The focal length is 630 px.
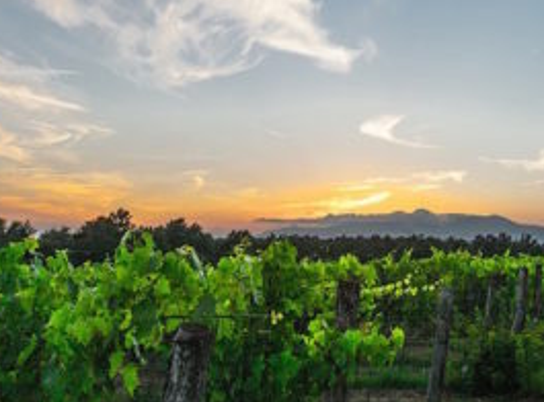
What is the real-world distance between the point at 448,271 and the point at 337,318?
14617mm

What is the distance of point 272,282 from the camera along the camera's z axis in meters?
7.36

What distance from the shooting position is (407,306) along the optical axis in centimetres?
1924

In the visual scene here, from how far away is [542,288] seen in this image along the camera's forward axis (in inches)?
880

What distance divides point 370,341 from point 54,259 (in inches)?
122

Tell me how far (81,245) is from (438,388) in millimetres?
28209

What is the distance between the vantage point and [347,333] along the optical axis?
6.68 metres

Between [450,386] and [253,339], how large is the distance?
25.3ft

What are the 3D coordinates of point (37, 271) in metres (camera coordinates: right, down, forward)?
(-1.74, 0.54, 5.32)

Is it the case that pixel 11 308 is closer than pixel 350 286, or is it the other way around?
pixel 11 308

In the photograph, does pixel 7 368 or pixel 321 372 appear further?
pixel 321 372

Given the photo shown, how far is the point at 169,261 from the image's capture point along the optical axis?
17.8 ft

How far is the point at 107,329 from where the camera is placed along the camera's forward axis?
4825 mm

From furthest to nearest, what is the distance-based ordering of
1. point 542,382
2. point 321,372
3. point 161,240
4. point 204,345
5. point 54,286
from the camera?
point 161,240 > point 542,382 > point 321,372 > point 54,286 > point 204,345

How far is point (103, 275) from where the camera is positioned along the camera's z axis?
201 inches

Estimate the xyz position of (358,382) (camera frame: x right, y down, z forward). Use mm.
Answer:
(1994, 4019, 13986)

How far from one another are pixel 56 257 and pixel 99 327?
130cm

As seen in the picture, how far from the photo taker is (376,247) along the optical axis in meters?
49.5

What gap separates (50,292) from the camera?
17.1 ft

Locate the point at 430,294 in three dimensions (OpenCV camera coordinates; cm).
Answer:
(502, 295, 1924)

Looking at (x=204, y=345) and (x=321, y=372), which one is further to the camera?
(x=321, y=372)

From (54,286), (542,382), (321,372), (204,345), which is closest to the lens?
(204,345)

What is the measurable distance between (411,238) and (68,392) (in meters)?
54.2
